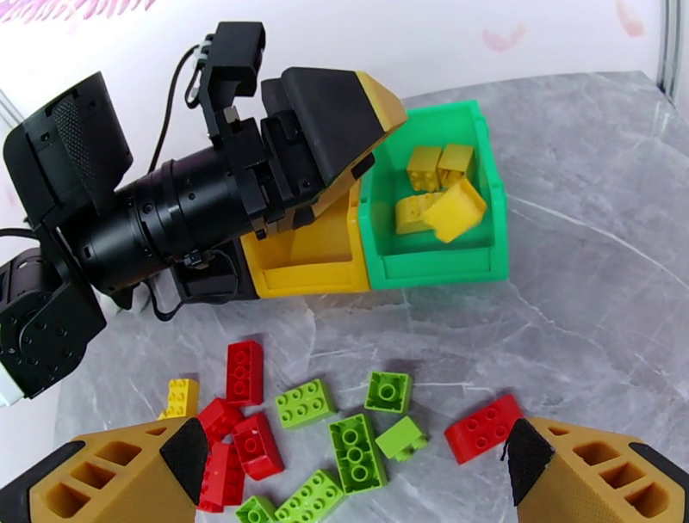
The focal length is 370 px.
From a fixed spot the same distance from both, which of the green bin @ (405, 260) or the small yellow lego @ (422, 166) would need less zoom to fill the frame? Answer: the green bin
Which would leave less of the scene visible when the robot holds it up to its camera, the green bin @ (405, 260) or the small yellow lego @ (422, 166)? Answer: the green bin
